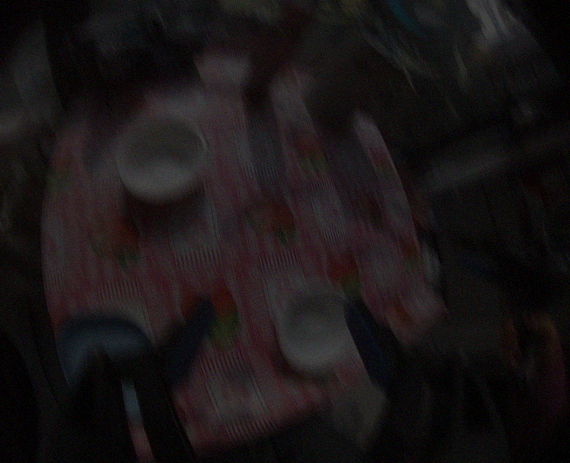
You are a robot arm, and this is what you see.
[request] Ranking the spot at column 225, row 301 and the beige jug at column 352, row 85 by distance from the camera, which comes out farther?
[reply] Farther: the beige jug at column 352, row 85
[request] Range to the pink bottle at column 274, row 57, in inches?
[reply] It's roughly 11.7 in from the lens.
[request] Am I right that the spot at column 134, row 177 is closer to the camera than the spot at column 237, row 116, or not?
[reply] yes
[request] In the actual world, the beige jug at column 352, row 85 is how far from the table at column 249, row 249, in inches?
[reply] Somewhere around 15.8 in.
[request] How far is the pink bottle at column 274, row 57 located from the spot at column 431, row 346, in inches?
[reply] Best guess: 84.0 in.
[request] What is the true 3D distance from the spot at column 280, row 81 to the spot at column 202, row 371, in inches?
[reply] About 24.5 in.
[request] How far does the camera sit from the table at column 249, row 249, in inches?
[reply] It's roughly 12.7 in from the lens.
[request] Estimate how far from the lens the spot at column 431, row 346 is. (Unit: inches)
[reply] Roughly 55.4 in.
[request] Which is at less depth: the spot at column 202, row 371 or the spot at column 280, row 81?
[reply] That would be the spot at column 202, row 371.
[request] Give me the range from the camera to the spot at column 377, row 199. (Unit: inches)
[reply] 19.0 in or so.
